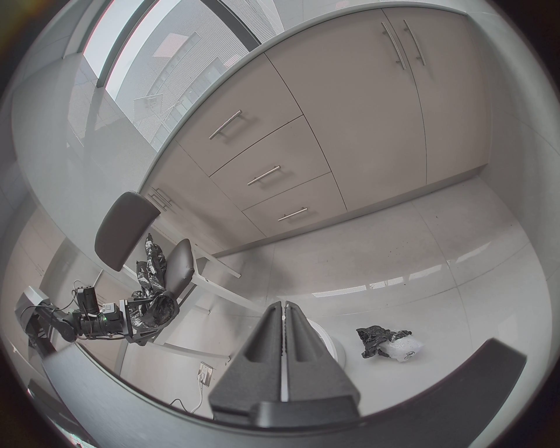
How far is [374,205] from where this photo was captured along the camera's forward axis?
0.640 metres

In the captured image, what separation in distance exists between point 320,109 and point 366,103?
0.138m

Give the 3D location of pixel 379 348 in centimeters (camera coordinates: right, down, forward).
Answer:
(29.6, 37.2, 31.7)

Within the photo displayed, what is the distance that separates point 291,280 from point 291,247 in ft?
0.663

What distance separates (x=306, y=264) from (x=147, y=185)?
96.4cm

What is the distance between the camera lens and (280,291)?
702mm

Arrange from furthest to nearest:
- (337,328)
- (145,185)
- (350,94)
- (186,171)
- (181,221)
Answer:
1. (181,221)
2. (145,185)
3. (186,171)
4. (337,328)
5. (350,94)

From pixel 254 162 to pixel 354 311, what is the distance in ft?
2.153

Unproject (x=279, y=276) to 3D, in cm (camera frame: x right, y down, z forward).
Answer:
(-0.4, 27.7, 76.7)

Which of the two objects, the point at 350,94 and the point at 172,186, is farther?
the point at 172,186

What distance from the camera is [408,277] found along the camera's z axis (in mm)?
424

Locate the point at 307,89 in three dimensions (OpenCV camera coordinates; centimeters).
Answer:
(7.8, -37.8, 33.2)

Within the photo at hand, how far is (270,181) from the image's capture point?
0.583 metres

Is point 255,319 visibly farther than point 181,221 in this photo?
No

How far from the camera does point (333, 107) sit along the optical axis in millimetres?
360

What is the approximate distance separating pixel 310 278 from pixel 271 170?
490 mm

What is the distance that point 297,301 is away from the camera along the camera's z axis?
0.627 m

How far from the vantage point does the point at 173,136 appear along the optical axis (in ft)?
1.498

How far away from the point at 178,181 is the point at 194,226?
1.090 feet

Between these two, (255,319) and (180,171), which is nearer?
(180,171)

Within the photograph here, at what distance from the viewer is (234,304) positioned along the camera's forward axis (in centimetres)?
79.4

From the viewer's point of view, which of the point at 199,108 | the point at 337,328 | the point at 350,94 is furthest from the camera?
the point at 337,328

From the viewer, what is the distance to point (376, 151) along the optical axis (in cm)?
42.9
